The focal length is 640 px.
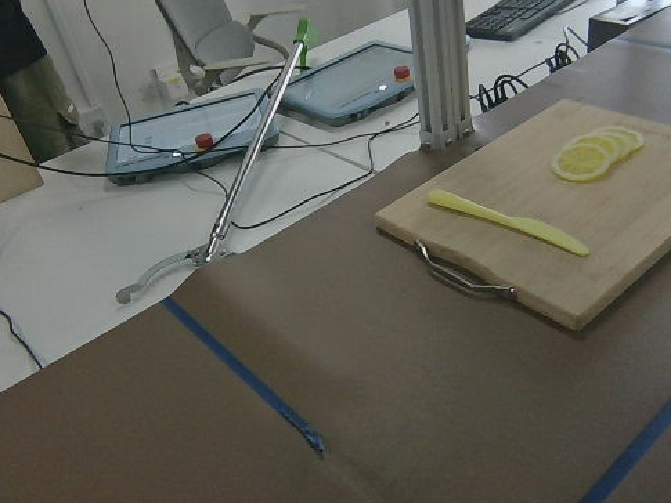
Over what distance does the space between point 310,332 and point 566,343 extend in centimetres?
21.0

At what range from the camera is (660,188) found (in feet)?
2.034

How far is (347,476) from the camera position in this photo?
1.464 ft

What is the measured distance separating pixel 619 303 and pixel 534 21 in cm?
99.6

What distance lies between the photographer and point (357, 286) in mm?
602

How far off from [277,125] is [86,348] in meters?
0.655

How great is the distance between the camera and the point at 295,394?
51.0 centimetres

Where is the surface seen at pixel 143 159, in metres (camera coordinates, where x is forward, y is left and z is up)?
(1.069, 0.321, 0.154)

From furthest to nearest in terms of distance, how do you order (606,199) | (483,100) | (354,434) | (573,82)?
(483,100)
(573,82)
(606,199)
(354,434)

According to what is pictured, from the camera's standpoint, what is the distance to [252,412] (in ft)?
1.651

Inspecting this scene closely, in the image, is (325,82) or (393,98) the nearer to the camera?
(393,98)

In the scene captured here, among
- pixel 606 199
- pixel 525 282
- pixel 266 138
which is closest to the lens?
pixel 525 282

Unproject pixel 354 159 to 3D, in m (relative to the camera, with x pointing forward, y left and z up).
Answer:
(1.018, -0.031, 0.146)

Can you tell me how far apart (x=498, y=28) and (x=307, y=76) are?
1.401 ft

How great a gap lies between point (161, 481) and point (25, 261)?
57.9 cm

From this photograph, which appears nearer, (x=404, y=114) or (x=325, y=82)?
(x=404, y=114)

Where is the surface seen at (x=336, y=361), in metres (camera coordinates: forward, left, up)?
(0.531, -0.001, -0.090)

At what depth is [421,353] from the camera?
0.525 metres

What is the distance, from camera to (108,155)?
1.103 metres

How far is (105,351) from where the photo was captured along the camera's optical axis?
1.917 ft

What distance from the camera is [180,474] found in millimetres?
468

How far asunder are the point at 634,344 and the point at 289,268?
1.031 ft

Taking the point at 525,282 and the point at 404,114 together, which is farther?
the point at 404,114
